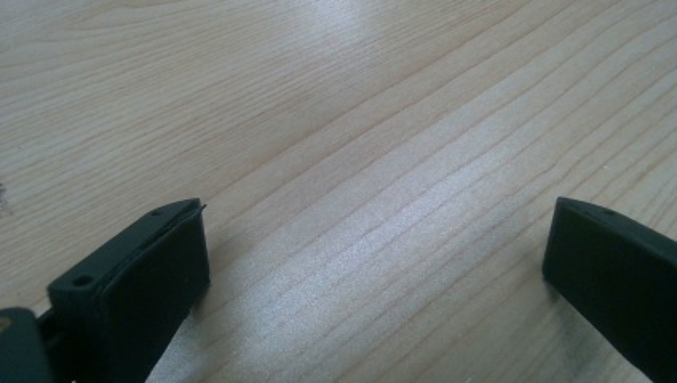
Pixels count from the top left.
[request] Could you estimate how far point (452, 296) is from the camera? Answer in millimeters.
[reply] 94mm
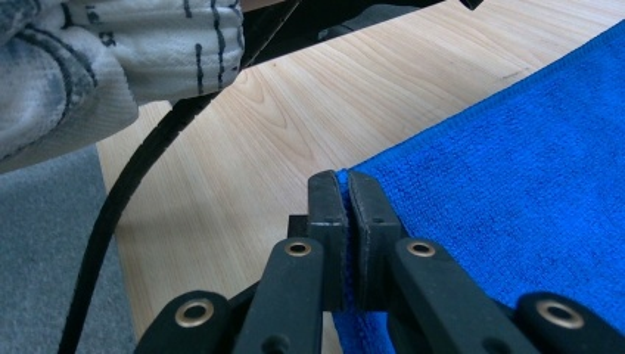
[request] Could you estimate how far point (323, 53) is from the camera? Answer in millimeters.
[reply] 314mm
